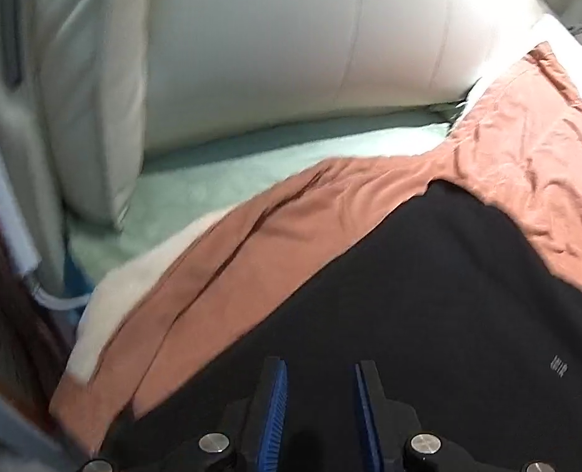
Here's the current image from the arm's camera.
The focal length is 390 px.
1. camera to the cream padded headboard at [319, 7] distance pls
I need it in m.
0.361
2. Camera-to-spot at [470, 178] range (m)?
0.508
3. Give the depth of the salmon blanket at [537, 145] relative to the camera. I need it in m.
0.568
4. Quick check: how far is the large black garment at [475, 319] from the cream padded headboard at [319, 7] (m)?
0.344
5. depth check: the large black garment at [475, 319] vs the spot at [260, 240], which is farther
spot at [260, 240]
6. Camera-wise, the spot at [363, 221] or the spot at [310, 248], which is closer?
spot at [310, 248]
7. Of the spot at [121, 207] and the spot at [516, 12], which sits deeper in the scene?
spot at [516, 12]
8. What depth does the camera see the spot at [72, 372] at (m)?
0.223
